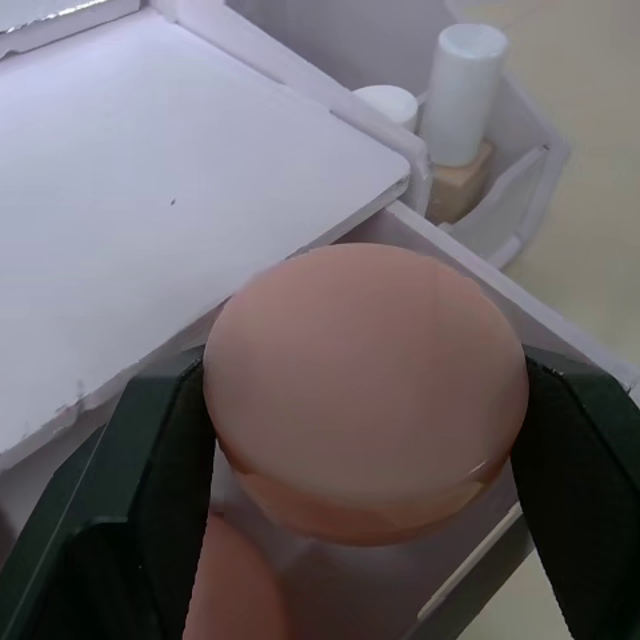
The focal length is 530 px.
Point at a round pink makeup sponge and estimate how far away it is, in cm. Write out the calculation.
Pixel: (367, 383)
Edges: (232, 464), (502, 315)
Size in pixels = √((502 − 232)² + (464 − 315)²) = 308 px
Physical size ≈ 5.4 cm
Depth = focal length × physical size / size in pixels = 530 × 5.4 / 308 = 9.3 cm
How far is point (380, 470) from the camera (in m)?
0.076
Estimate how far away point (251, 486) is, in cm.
8.1
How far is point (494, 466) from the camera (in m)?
0.077
